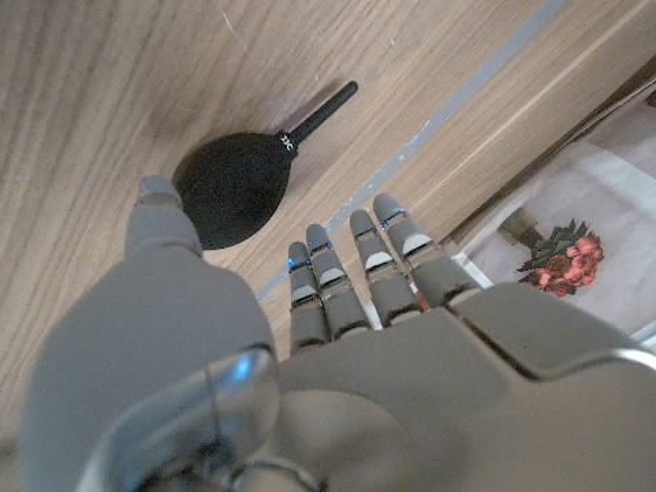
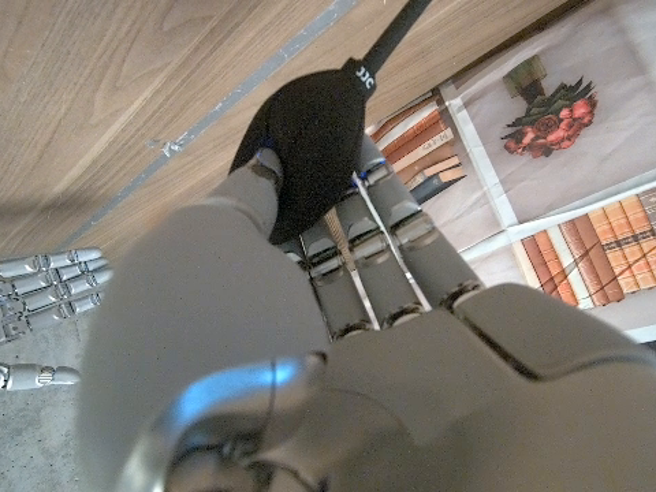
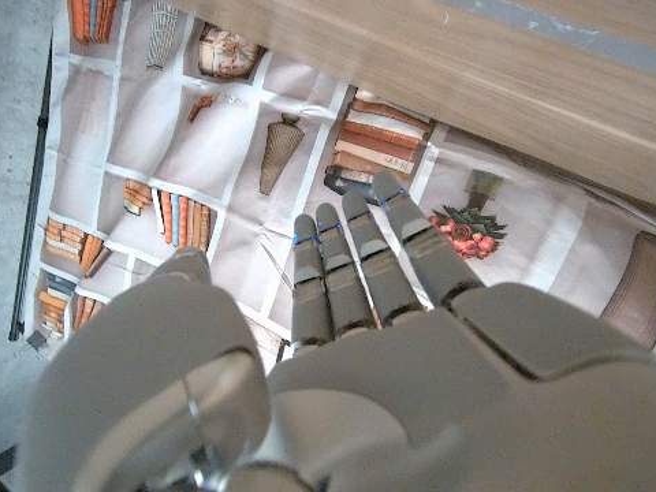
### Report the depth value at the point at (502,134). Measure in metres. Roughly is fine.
0.40 meters

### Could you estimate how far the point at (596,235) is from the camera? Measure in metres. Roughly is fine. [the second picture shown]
0.38 meters

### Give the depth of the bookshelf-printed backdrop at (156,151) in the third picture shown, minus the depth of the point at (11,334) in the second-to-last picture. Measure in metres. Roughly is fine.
0.30 meters

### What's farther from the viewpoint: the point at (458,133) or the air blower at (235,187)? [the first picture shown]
the point at (458,133)

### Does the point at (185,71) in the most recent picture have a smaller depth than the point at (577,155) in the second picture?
no

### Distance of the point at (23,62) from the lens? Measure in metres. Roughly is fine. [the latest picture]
0.68 meters

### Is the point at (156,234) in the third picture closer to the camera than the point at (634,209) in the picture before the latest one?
no

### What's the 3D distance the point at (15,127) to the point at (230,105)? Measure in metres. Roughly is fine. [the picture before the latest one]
0.19 meters

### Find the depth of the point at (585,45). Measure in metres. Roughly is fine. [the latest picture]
0.21 meters

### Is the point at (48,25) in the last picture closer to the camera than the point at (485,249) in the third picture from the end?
no

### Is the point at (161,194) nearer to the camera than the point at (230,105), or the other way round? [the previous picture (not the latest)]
the point at (230,105)

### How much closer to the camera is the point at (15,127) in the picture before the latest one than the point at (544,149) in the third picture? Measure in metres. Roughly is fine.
0.13 meters

